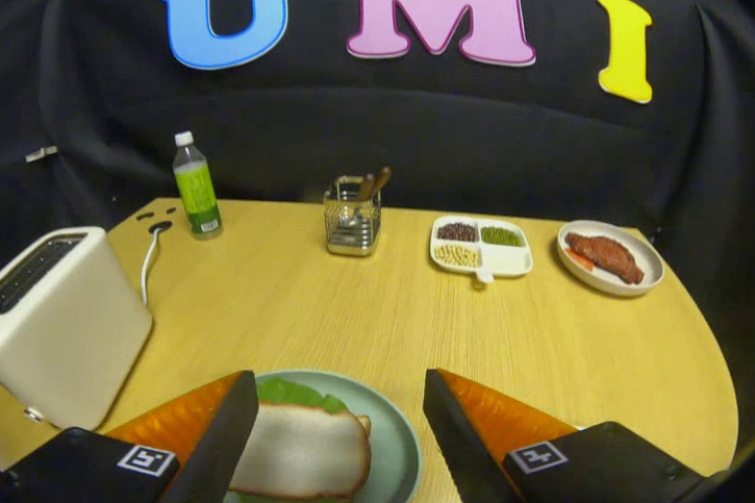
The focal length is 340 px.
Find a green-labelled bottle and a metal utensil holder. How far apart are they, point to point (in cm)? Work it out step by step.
Green-labelled bottle: pixel (197, 187), depth ≈ 54.1 cm
Metal utensil holder: pixel (353, 219), depth ≈ 50.7 cm
Gap across the image ≈ 27.6 cm
Depth gap = 54.1 - 50.7 = 3.4 cm
Distance = √(gap across the image² + depth gap²) = √(27.6² + 3.4²) = 27.8 cm
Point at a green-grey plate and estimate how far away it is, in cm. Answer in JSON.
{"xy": [393, 466], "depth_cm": 21.2}
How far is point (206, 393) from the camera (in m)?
0.117
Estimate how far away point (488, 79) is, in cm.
52.2
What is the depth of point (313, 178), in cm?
70.8
